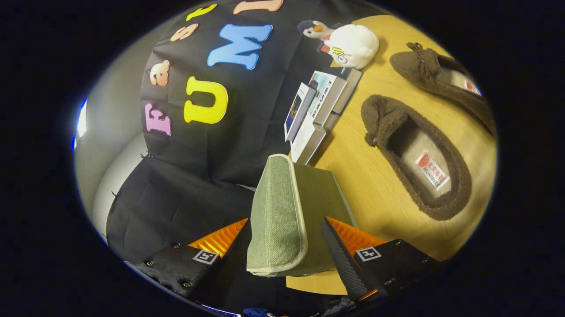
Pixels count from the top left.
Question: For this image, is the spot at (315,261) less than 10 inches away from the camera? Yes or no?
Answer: Yes

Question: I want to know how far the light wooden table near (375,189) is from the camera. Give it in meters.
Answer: Approximately 0.223 meters

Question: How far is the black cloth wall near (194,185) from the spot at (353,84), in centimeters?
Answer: Approximately 117.3 centimeters

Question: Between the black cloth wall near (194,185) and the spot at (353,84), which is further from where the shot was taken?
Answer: The black cloth wall near (194,185)

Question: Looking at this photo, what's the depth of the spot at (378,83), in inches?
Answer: Approximately 8.9 inches

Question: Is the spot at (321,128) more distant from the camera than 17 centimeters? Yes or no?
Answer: Yes

